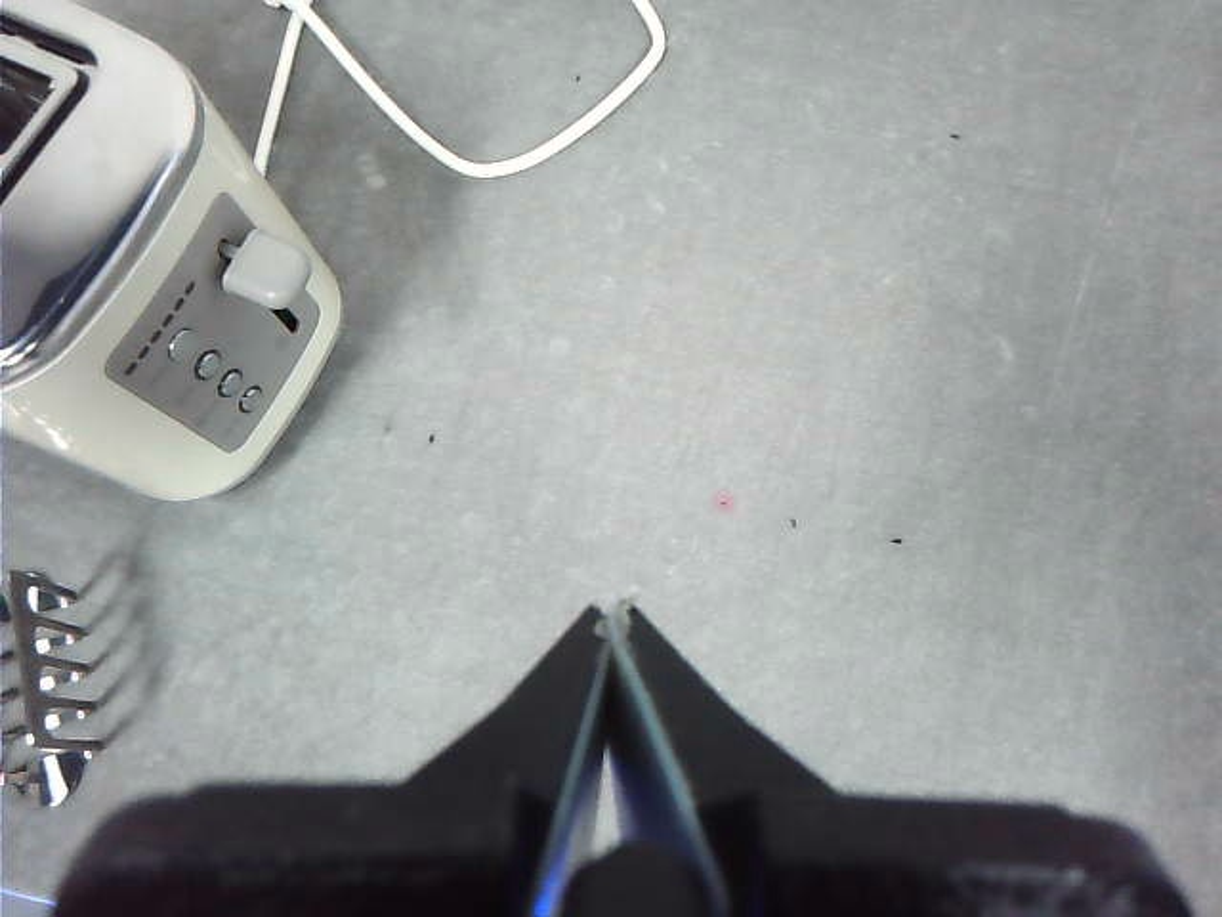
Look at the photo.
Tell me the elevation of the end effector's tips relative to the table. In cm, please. 29.7 cm.
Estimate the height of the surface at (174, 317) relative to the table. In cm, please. 13.6 cm.
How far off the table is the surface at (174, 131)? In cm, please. 17.3 cm.
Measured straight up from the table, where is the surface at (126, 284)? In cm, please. 16.5 cm.
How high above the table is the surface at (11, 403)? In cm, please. 15.7 cm.
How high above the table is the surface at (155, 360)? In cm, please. 13.1 cm.
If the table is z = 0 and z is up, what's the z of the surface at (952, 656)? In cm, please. 0.0 cm.
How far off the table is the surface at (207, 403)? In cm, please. 8.8 cm.
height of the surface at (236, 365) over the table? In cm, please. 8.7 cm.
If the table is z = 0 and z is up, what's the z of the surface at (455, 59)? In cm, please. 0.0 cm.
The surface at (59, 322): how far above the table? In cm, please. 17.4 cm.
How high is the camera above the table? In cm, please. 43.3 cm.
